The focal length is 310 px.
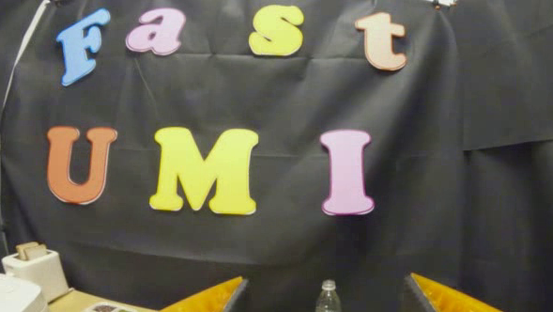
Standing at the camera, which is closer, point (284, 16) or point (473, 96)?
point (473, 96)

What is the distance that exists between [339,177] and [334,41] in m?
0.541

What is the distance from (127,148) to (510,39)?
1290 mm

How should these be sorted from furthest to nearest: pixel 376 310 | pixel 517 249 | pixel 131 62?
pixel 131 62
pixel 376 310
pixel 517 249

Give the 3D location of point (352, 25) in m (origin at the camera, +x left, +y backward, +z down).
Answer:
(-0.264, -0.994, -0.548)

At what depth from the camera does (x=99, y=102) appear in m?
0.911

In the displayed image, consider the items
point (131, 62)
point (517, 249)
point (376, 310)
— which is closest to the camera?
point (517, 249)

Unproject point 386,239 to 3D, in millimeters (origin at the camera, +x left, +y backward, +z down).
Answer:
(-347, -891, 305)

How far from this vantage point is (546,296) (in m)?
0.437

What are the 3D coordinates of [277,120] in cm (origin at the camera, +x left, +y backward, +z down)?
(-0.2, -95.2, -12.6)

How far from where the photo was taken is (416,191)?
89.7 centimetres

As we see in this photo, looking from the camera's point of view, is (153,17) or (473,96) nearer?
(473,96)

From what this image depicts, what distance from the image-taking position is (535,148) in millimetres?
576

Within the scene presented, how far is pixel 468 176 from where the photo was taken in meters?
0.857

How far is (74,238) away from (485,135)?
143.6 centimetres

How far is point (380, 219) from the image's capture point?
0.903 meters

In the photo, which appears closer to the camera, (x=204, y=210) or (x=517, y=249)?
(x=517, y=249)

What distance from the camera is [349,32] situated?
99.1 cm

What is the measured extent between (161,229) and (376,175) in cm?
70.7

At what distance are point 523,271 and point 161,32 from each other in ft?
4.717

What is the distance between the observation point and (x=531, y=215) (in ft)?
1.842

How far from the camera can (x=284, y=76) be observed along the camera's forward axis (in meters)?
0.965

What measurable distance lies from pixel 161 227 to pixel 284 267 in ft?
1.338
